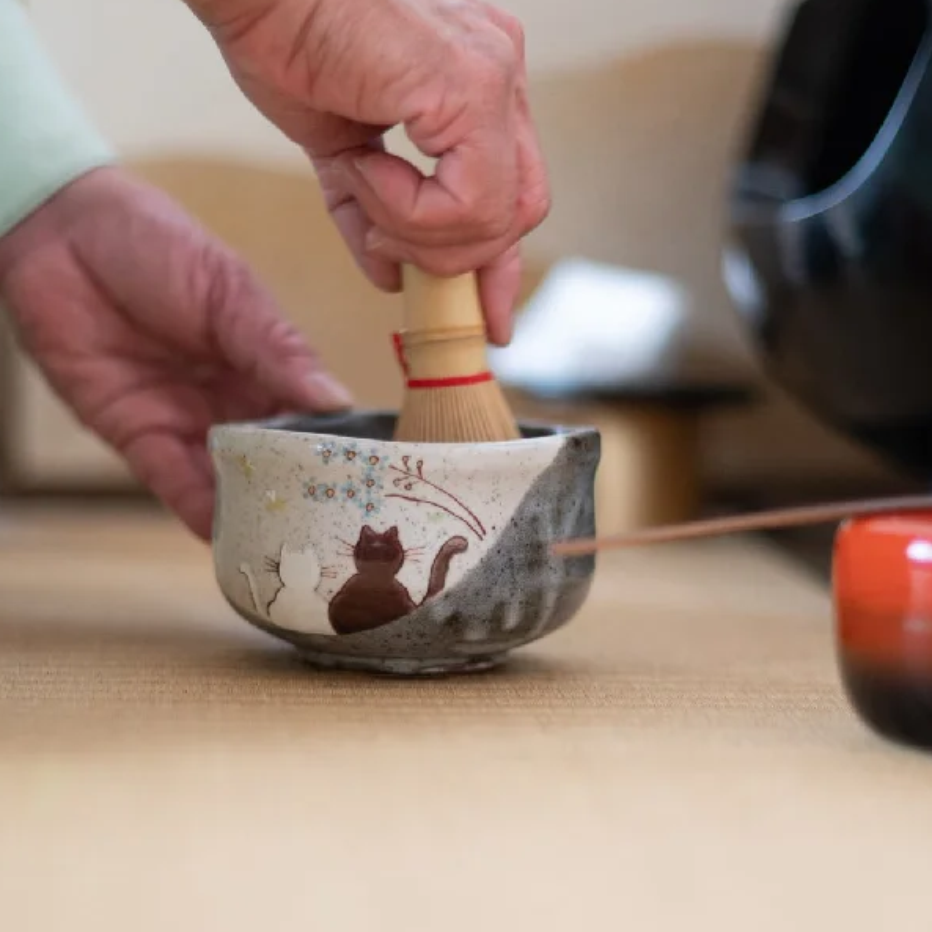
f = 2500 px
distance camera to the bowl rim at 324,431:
83 centimetres
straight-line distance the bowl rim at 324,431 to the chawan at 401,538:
11 centimetres
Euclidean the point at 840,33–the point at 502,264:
43 centimetres
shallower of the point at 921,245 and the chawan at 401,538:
the chawan at 401,538
